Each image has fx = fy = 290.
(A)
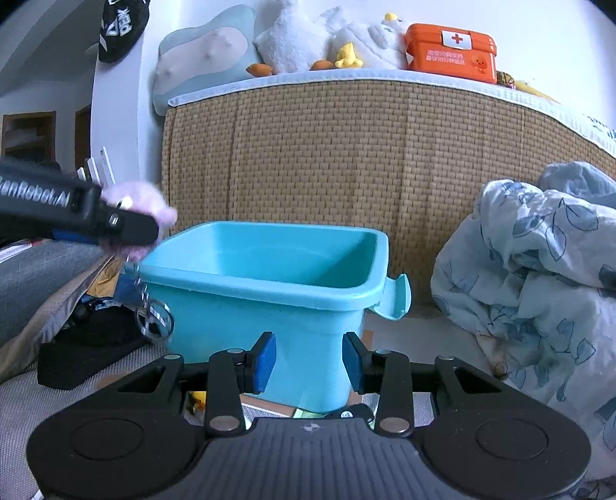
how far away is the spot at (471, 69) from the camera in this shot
402 mm.
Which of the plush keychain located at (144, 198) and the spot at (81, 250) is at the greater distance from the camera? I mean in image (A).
The spot at (81, 250).
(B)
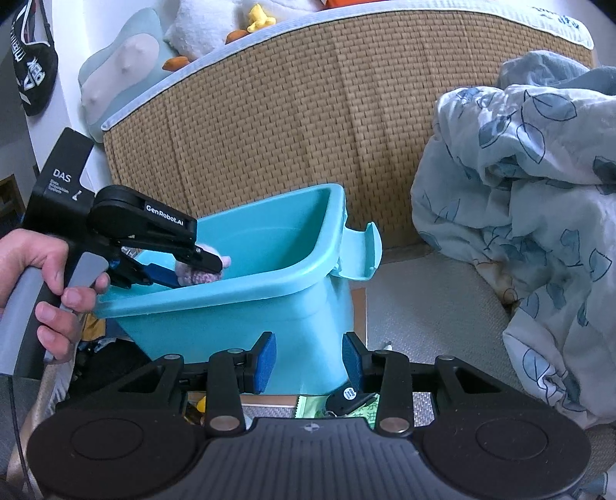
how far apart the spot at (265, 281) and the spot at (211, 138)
417 mm.
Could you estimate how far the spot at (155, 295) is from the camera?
201 mm.
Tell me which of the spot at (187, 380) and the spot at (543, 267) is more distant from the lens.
The spot at (543, 267).
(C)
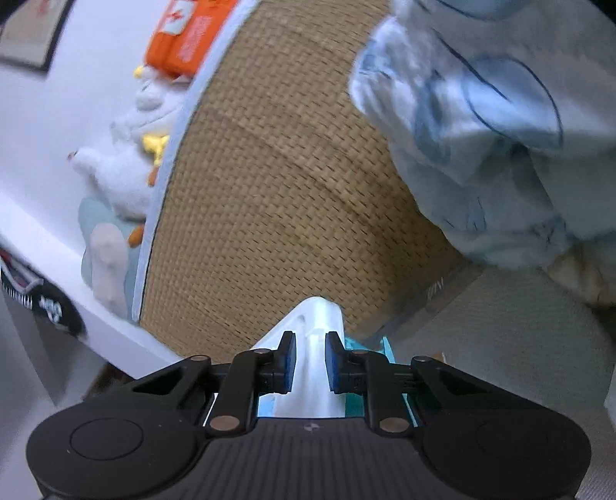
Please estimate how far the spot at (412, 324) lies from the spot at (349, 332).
131 mm.
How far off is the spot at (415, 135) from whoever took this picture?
102 mm.
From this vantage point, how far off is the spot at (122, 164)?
476 mm.
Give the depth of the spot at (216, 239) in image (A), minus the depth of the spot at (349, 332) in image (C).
-76 mm.
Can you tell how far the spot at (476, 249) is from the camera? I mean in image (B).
303 mm.
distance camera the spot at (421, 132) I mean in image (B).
408 mm.
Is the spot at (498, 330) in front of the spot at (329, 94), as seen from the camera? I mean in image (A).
Yes.
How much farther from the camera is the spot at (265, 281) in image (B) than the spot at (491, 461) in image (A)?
132 mm.
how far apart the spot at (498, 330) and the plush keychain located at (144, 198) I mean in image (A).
400 mm.
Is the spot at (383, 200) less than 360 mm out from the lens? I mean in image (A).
No.
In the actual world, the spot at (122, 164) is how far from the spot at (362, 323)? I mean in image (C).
567 mm.
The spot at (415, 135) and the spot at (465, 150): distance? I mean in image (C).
25 mm.
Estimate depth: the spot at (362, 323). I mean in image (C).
456 mm.
